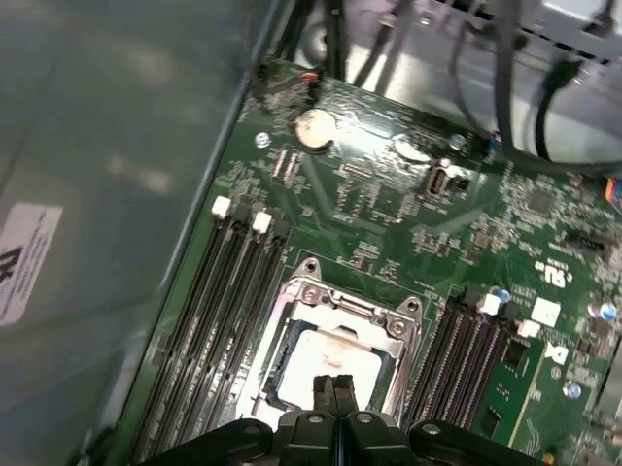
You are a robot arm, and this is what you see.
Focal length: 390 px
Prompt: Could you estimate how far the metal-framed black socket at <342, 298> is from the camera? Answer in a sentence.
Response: From the viewpoint of this photo, the metal-framed black socket at <342, 298> is 19.3 centimetres away.

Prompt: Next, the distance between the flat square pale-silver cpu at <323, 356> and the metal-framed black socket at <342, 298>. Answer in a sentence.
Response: The direct distance between the flat square pale-silver cpu at <323, 356> and the metal-framed black socket at <342, 298> works out to 3.0 centimetres.

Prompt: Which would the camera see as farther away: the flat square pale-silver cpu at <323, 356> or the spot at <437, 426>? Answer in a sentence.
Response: When the flat square pale-silver cpu at <323, 356> and the spot at <437, 426> are compared by camera distance, the farther is the flat square pale-silver cpu at <323, 356>.

